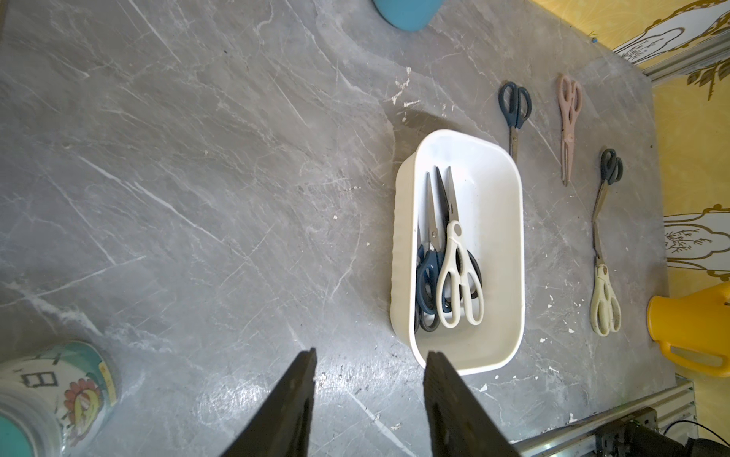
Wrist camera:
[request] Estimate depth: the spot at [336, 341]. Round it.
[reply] ~0.28 m
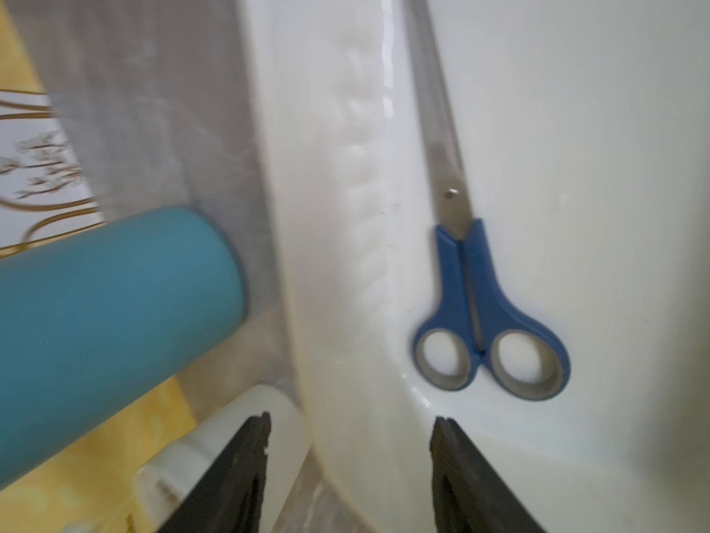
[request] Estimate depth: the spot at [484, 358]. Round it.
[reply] ~0.16 m
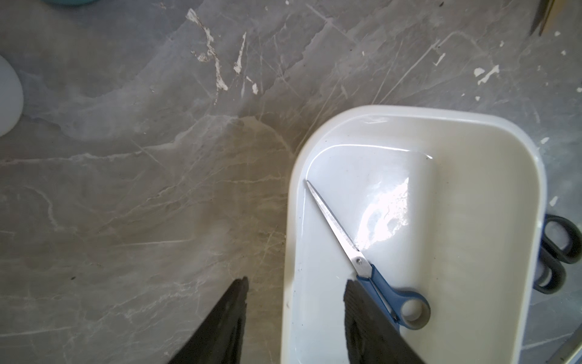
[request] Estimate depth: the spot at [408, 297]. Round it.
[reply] ~0.19 m
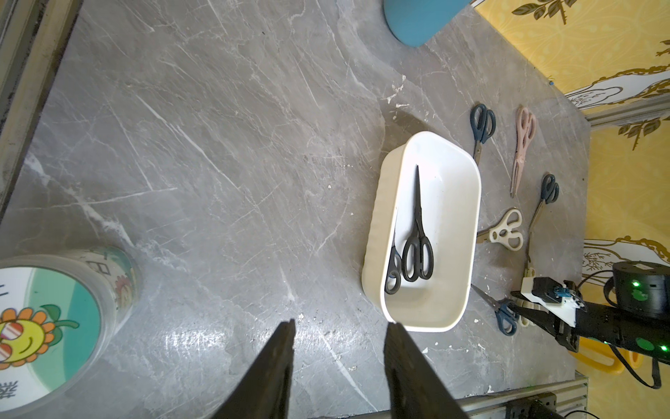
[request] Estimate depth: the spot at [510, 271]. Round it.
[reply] ~0.51 m
